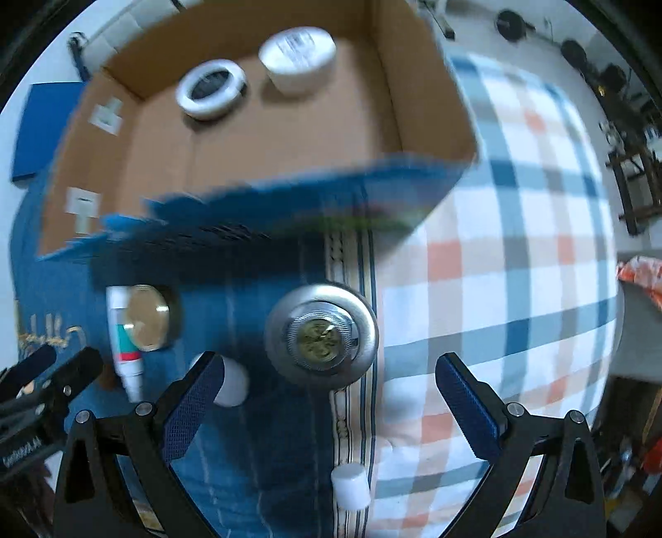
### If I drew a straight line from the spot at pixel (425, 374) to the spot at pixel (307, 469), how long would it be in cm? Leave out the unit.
14.9

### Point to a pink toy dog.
not in the image

